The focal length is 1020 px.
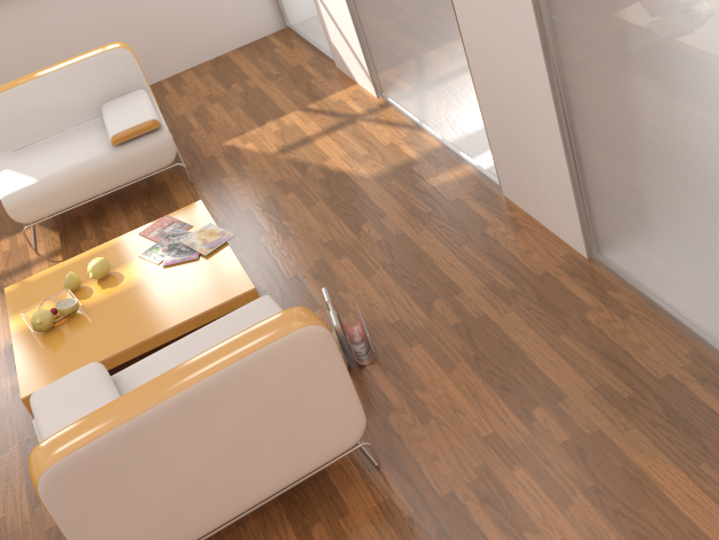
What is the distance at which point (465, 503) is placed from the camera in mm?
3049

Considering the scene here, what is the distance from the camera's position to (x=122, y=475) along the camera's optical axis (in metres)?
2.84

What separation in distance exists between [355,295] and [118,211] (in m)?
1.92

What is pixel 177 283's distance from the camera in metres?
4.40

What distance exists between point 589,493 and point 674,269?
0.82 meters

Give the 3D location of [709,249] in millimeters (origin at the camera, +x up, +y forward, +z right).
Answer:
(61, 3002, 1048)

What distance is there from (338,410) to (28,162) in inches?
124

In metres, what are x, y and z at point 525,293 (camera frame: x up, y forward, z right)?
(-0.09, 3.83, 0.63)

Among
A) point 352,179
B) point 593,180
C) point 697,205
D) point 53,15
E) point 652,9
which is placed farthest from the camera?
point 53,15

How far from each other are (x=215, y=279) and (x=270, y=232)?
0.60m

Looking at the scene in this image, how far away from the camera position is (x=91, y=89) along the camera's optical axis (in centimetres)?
576

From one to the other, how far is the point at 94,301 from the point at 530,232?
6.22ft

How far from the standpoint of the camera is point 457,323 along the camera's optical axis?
150 inches

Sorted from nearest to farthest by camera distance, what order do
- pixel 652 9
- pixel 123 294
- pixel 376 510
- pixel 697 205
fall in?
1. pixel 652 9
2. pixel 697 205
3. pixel 376 510
4. pixel 123 294

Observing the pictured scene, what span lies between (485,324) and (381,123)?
202cm

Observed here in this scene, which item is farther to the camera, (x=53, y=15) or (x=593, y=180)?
(x=53, y=15)

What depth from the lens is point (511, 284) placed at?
12.8ft

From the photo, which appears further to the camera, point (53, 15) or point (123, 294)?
point (53, 15)

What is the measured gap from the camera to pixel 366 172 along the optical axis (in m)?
5.06

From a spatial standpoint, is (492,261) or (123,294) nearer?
(492,261)

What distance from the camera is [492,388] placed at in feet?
11.3

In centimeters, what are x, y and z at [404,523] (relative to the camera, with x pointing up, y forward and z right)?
(-77, 306, 14)

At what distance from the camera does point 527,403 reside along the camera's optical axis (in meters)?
3.33
